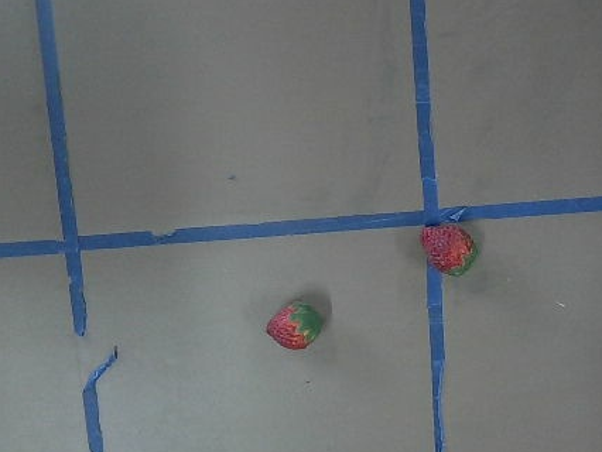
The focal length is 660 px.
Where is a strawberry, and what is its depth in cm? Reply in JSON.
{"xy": [451, 250], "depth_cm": 41.9}
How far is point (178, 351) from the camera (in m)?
0.451
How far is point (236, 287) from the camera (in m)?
0.447
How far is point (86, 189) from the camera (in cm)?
43.4
